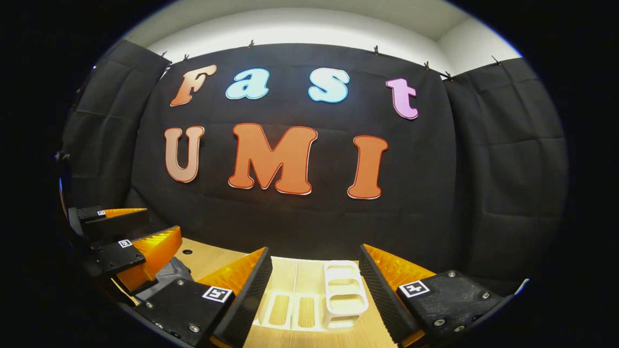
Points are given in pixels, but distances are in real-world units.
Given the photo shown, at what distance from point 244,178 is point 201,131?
34.3cm

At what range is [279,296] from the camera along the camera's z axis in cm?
43.3

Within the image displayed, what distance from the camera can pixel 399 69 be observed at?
0.731 meters

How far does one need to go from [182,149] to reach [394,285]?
0.933 m

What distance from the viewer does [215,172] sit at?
702mm

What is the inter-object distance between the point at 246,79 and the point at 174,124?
46.3 centimetres

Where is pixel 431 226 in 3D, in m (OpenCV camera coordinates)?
(0.676, 0.324, 0.738)

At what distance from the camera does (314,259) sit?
29.18 inches

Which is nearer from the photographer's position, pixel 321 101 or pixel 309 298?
pixel 309 298

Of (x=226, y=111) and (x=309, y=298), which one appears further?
(x=226, y=111)

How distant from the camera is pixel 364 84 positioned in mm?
720

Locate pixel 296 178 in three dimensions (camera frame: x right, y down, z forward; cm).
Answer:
(-5.3, 1.9, 71.3)

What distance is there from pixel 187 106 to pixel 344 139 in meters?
0.825

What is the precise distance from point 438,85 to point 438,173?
670 millimetres

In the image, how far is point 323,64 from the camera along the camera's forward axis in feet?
2.361

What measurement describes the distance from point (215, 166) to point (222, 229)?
0.346 metres

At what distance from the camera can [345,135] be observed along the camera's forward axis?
714 mm

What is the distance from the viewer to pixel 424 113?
732 mm

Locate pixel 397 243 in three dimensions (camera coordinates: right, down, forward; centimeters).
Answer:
(45.3, 40.3, 73.7)

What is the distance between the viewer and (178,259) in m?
0.478

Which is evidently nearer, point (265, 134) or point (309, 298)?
point (309, 298)
